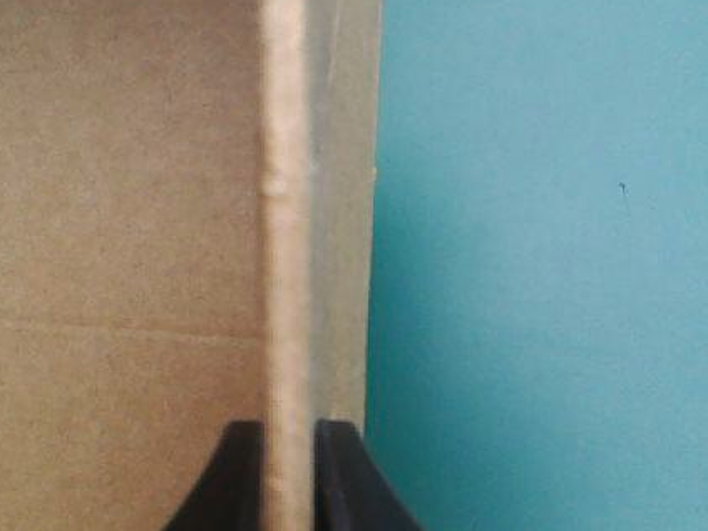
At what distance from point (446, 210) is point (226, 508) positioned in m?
0.214

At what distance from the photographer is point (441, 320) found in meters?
0.291

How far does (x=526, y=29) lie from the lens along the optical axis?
299 millimetres

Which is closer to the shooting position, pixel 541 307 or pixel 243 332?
pixel 243 332

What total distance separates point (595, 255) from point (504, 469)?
0.078 metres

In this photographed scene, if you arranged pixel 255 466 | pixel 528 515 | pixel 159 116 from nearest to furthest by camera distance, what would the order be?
1. pixel 255 466
2. pixel 159 116
3. pixel 528 515

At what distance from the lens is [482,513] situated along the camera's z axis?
281 millimetres

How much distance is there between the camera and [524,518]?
279mm

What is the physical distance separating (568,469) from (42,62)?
206 mm

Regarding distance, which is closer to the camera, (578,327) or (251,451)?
(251,451)

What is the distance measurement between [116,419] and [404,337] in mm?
138

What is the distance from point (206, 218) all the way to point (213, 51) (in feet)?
0.110

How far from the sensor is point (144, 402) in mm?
171

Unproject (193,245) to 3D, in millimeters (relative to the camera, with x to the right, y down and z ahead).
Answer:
(-33, -4, 167)

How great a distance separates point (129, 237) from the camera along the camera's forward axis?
0.550ft

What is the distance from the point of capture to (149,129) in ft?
0.543

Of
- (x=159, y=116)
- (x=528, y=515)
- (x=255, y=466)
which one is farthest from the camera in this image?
(x=528, y=515)

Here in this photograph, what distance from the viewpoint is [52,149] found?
6.56 inches

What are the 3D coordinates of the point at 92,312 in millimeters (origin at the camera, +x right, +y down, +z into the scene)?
(-55, 10, 169)

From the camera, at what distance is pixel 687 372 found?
277 millimetres

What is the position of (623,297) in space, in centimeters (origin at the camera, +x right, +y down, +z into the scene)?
(8.8, 1.0, 28.3)

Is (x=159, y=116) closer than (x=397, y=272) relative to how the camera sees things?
Yes

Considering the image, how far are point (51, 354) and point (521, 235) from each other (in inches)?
6.80
